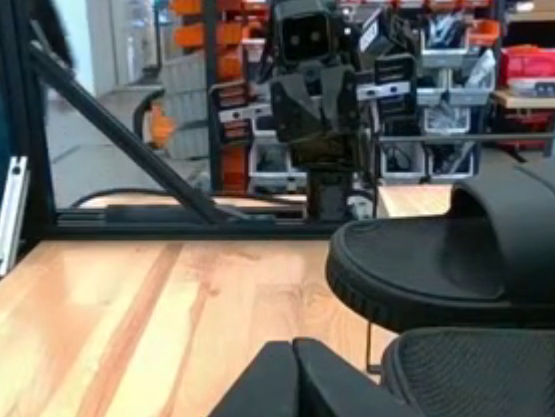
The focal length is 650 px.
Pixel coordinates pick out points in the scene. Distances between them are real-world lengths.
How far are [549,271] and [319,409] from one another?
0.167 m

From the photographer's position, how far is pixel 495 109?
217.3 centimetres

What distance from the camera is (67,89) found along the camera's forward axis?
72.7 centimetres

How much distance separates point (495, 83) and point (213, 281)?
173.5 centimetres

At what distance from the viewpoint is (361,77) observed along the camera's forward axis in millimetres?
611

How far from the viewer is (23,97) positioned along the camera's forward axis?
72.4 cm

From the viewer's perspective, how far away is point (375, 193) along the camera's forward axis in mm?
785

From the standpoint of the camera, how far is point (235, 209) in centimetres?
79.5

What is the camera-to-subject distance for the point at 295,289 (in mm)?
642

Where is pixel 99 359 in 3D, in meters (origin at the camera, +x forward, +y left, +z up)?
(0.517, 0.148, -0.125)

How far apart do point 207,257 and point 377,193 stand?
0.225m

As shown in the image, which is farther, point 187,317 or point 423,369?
point 187,317

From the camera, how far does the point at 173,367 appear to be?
0.504 metres

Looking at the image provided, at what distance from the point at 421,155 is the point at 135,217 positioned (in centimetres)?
149.0

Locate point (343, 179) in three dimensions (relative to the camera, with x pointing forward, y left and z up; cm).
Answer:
(76.0, -7.4, 3.2)

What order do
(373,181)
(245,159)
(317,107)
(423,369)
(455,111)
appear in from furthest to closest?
(245,159) > (455,111) > (373,181) > (317,107) > (423,369)

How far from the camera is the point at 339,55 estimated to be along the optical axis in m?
0.607

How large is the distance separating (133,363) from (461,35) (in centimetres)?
182.3

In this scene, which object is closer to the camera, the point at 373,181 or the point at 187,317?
the point at 187,317

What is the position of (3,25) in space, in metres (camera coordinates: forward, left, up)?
(0.703, 0.304, 0.202)

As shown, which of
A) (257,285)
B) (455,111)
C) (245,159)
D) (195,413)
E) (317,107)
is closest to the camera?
(195,413)

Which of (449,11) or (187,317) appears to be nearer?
(187,317)
